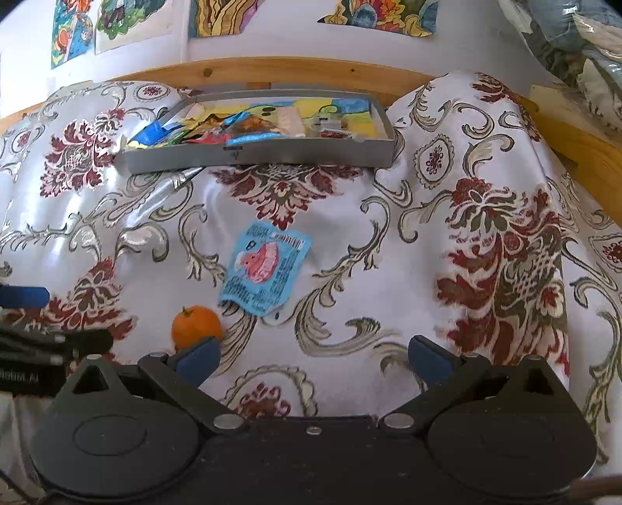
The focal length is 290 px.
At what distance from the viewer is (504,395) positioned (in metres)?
0.058

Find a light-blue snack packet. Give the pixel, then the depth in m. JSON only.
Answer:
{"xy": [268, 268], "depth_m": 0.245}

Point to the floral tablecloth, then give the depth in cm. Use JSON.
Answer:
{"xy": [466, 252], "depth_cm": 19.7}

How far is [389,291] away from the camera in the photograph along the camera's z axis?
0.737 feet

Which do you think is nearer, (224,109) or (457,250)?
(457,250)

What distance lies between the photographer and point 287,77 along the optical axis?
18.20 inches

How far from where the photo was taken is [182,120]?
431mm

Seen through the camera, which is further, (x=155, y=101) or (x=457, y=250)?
(x=155, y=101)

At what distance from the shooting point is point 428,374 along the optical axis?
10.3 centimetres

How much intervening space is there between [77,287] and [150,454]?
11.26 inches

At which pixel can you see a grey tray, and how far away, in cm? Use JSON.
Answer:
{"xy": [271, 155], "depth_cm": 31.2}

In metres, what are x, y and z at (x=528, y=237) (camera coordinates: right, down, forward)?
(0.156, -0.021, 0.169)

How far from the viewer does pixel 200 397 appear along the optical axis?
0.063m

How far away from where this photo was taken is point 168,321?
8.40 inches

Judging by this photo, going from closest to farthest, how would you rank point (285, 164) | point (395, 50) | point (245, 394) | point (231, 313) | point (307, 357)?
1. point (245, 394)
2. point (307, 357)
3. point (231, 313)
4. point (285, 164)
5. point (395, 50)

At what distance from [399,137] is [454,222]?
0.175 m

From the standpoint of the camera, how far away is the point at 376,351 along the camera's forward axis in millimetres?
163

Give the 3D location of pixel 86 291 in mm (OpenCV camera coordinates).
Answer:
(-226, 25, 223)

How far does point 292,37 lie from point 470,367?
25.29 inches

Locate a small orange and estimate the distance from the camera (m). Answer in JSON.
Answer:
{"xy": [194, 326], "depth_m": 0.182}
